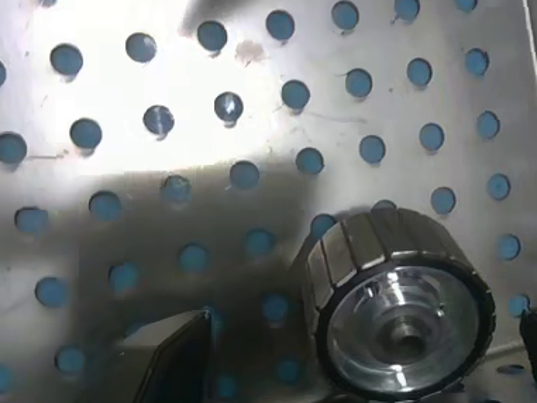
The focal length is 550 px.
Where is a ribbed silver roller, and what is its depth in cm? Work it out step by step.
Location: (399, 309)
Endpoints: (363, 213), (429, 393)
Span in the image = sqrt((429 - 363)^2 + (393 - 213)^2) = 192 px
Real span: about 4.4 cm
Depth = focal length * real span / span in the image = 550 * 4.4 / 192 = 12.6 cm
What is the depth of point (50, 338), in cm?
12.9
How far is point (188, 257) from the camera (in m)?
0.134
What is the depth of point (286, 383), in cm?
14.2
